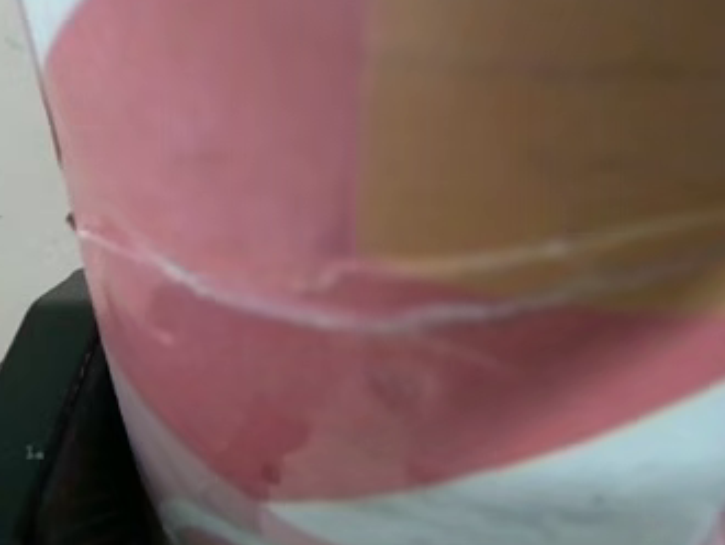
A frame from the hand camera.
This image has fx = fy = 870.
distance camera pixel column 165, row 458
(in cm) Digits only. 6.5
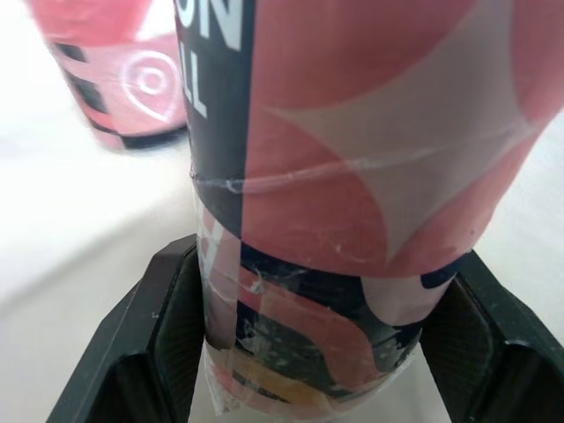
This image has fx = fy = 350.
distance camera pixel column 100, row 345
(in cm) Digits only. 5.9
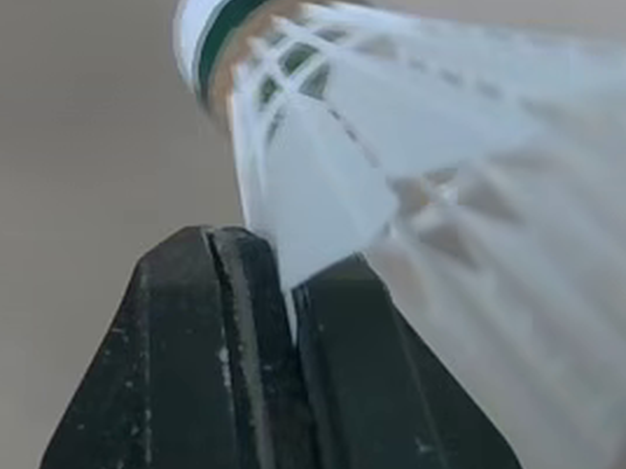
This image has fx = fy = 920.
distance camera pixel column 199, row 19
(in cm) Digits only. 11.7
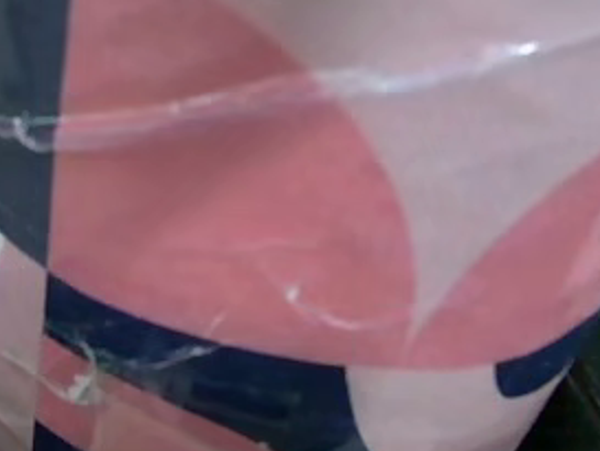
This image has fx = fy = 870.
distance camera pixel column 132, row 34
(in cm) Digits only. 5.1
